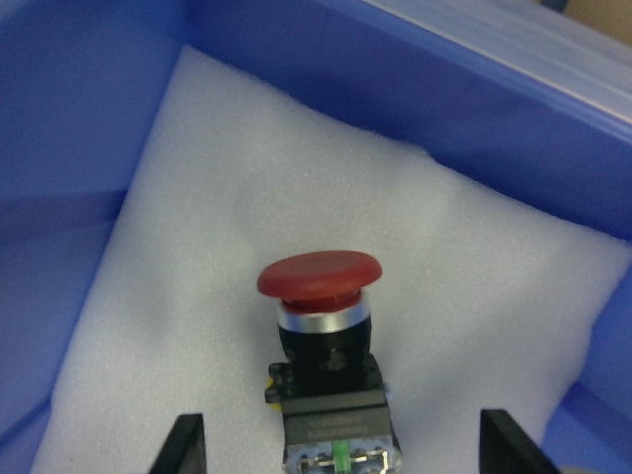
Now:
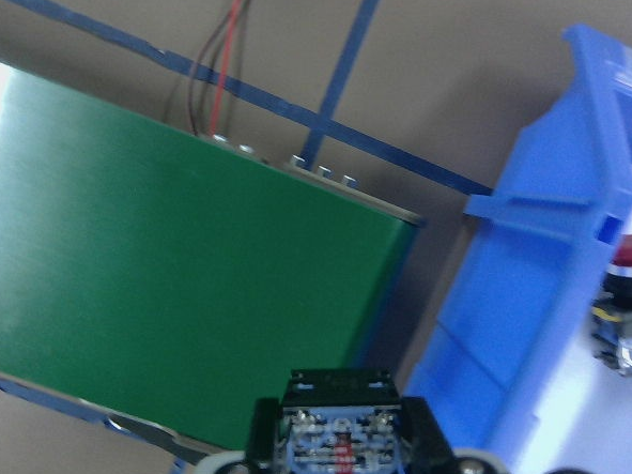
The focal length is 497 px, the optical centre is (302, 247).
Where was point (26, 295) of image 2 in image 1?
out of view
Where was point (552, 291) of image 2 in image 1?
out of view
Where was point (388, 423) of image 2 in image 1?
moved
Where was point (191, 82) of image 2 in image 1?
out of view
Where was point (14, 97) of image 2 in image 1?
out of view
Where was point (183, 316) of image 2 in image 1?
out of view
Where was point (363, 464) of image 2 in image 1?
moved
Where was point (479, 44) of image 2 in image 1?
out of view
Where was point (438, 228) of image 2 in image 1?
hidden
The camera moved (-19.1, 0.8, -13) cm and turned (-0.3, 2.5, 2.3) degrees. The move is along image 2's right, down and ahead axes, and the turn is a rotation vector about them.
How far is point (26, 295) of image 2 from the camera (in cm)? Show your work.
In image 1: out of view, so can't triangulate
Depth by eye: about 25.2 cm
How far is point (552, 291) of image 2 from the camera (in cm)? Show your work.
In image 1: out of view, so can't triangulate
Depth by eye: about 20.9 cm
